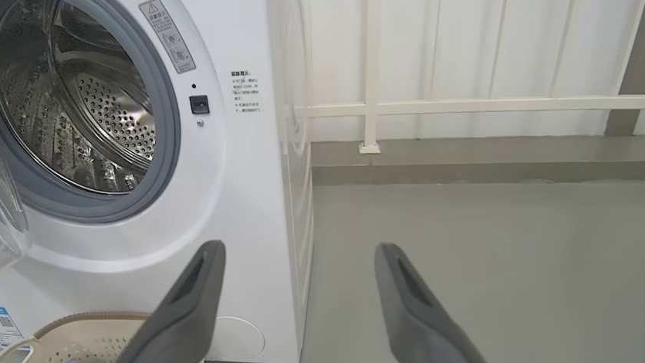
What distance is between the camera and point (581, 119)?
137.8cm

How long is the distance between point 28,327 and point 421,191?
1019mm

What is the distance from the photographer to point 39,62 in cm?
63.9

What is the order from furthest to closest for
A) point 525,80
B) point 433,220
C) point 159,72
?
point 525,80 → point 433,220 → point 159,72

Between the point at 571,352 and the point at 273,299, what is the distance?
50.2cm

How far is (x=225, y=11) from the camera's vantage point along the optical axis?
1.230ft

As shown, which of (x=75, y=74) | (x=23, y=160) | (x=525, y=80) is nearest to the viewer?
(x=23, y=160)

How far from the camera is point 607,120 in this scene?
1366 mm

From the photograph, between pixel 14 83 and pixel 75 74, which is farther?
pixel 75 74

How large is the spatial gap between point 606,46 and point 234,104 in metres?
1.266

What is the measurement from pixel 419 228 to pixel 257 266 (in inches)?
23.61

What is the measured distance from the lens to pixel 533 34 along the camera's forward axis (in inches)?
47.26

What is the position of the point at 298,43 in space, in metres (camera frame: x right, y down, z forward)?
(-0.039, -0.219, 0.613)

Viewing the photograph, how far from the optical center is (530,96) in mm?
1286

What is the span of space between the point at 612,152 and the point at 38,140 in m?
1.507

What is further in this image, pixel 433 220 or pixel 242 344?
pixel 433 220

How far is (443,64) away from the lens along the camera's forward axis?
125.7 cm

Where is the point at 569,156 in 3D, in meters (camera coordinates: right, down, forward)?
(0.749, -0.077, 1.236)

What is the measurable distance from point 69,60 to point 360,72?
0.836 meters

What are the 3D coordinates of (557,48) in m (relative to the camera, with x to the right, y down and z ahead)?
(0.699, -0.399, 1.212)

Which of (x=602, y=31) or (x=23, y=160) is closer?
(x=23, y=160)

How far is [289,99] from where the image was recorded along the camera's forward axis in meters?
0.506

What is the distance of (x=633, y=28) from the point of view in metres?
1.165
